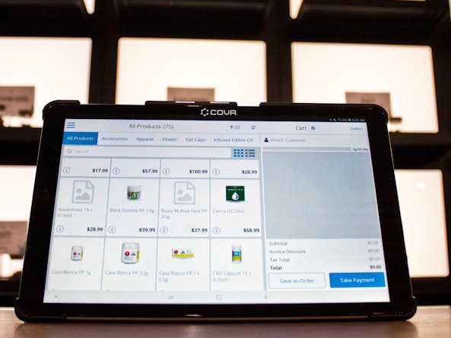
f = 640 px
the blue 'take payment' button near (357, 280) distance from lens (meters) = 0.43
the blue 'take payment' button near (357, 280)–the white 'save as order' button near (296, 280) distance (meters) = 0.04
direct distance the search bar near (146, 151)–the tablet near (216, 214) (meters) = 0.07
